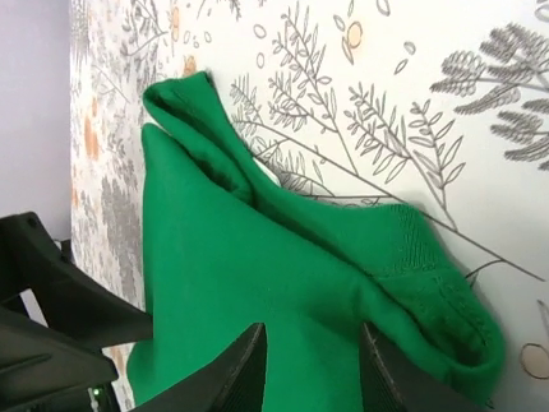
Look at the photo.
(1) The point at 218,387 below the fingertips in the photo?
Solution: Yes.
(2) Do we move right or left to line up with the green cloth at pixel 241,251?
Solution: Left, judging by the image.
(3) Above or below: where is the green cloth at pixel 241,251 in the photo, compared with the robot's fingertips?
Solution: In the photo, the green cloth at pixel 241,251 is above the robot's fingertips.
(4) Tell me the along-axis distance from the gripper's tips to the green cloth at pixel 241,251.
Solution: Around 2.0 inches to go.
